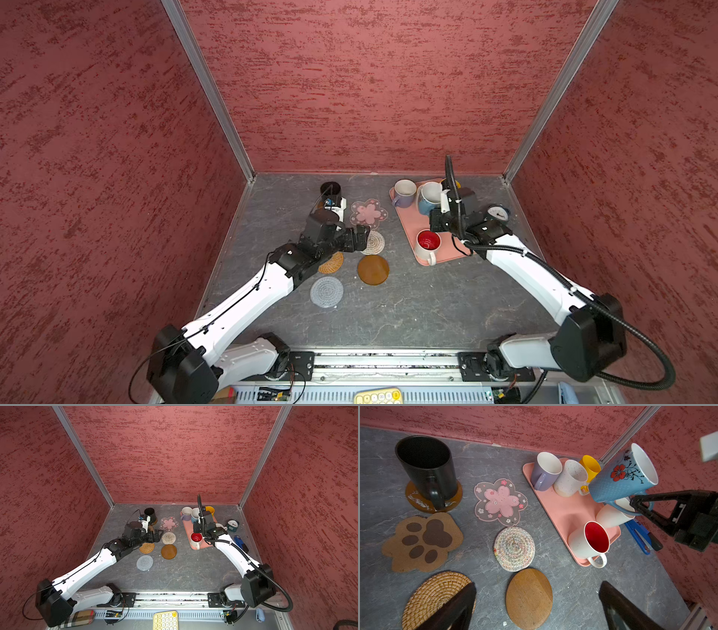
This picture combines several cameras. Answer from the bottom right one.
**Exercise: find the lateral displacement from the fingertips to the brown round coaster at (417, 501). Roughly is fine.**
Left by 262 mm

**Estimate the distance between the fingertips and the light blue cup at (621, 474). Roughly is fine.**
233 mm

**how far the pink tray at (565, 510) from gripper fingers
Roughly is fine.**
372 mm

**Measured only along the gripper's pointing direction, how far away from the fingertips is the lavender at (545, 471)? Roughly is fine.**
316 mm

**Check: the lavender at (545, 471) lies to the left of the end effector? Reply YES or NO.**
NO

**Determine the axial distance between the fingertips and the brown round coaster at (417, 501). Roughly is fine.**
206 mm

